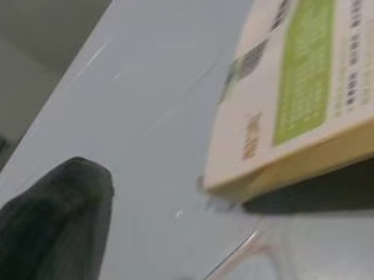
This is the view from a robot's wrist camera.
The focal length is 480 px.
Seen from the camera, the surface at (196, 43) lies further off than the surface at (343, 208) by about 145 mm.
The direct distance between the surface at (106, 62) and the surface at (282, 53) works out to 279 mm.
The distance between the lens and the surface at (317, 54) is 118 mm.
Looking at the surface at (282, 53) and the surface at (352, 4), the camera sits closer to the surface at (352, 4).
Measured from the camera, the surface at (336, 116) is 97 mm away.
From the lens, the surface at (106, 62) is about 397 mm away.
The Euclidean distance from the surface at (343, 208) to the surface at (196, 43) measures 165 mm.
